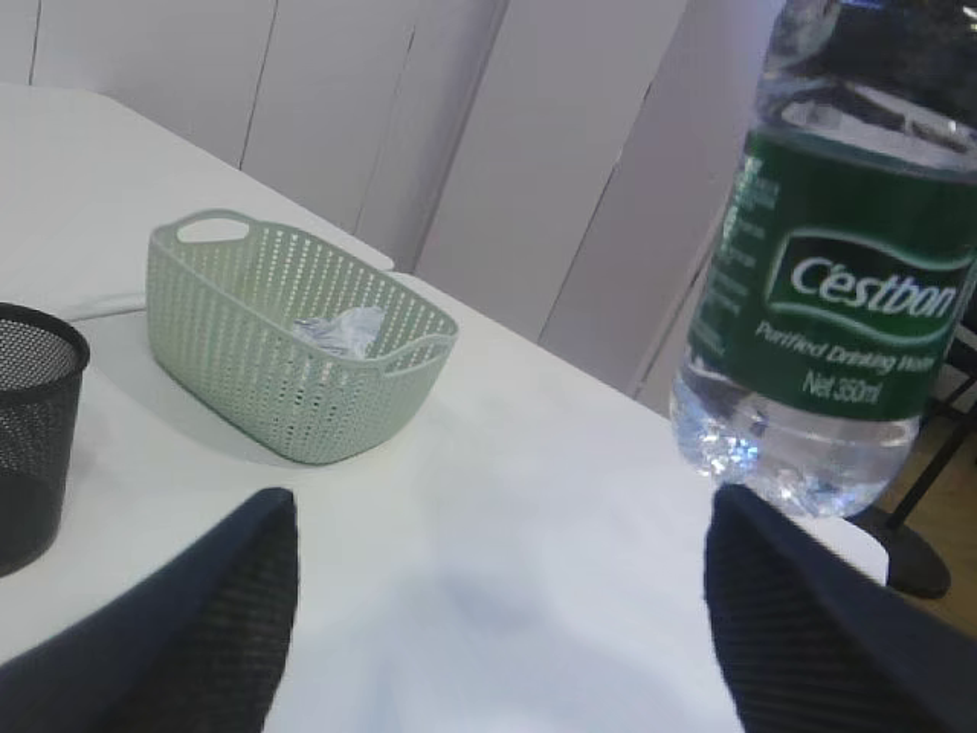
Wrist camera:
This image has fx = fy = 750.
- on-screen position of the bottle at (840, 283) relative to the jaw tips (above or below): above
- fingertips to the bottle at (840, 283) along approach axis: 4.9 centimetres
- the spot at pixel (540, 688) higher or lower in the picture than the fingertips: lower
